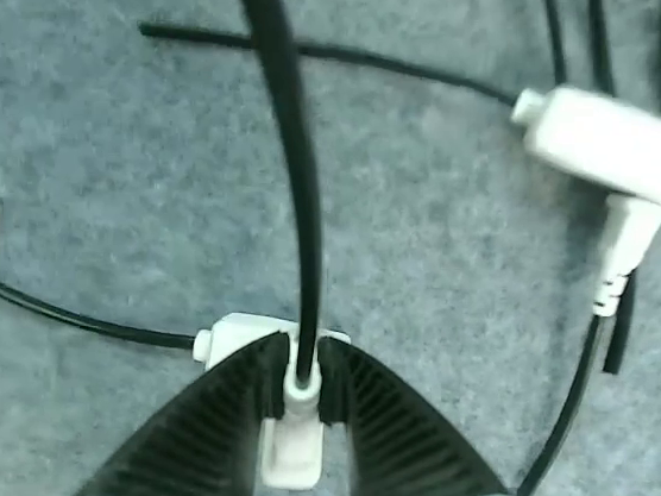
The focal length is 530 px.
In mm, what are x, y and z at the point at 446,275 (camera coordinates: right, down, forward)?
(42, 10, 192)

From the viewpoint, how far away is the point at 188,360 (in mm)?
209

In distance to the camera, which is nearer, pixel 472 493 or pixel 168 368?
pixel 472 493

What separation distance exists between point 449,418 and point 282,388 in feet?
0.335

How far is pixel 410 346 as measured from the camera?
0.197 meters

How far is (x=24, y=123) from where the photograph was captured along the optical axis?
0.202 metres

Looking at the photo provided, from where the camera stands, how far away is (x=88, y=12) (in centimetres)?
19.3

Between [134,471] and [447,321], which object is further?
[447,321]

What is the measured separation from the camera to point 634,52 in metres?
0.174

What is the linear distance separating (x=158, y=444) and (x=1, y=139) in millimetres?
166

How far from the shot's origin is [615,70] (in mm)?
176

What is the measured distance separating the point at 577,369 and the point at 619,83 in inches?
3.82

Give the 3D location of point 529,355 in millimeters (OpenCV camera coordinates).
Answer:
(72, 39, 192)

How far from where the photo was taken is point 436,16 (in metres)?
0.180

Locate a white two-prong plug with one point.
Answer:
[294, 441]

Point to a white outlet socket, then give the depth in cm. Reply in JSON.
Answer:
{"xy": [226, 337], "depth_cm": 18.8}

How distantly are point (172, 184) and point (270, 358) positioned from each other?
10.5 cm

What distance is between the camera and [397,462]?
0.090 metres

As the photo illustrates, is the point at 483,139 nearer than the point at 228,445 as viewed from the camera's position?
No
